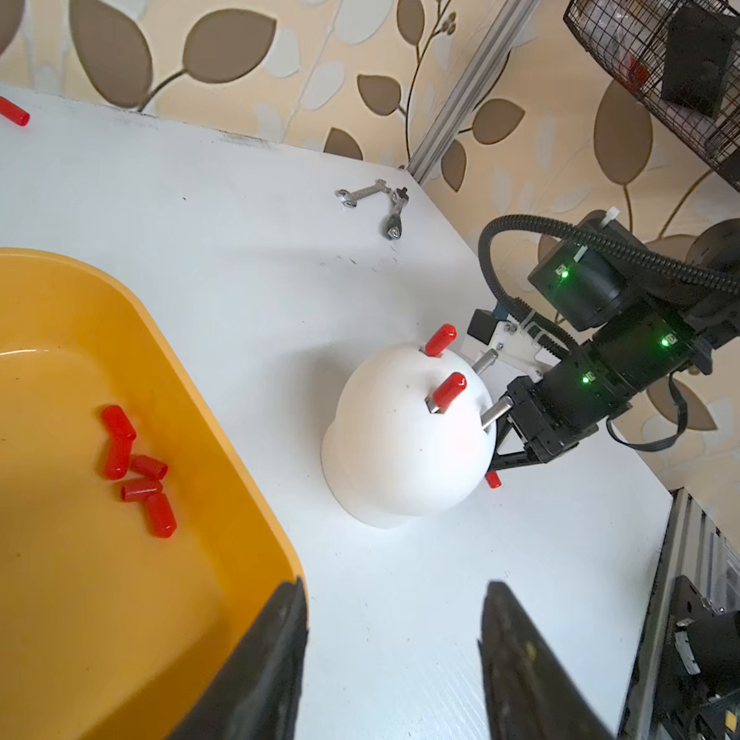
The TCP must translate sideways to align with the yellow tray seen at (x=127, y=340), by 15.5cm left.
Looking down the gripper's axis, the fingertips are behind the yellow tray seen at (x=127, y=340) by 15.9cm.
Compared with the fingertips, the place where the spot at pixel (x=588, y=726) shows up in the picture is lower.
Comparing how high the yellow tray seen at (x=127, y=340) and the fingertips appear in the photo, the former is higher.
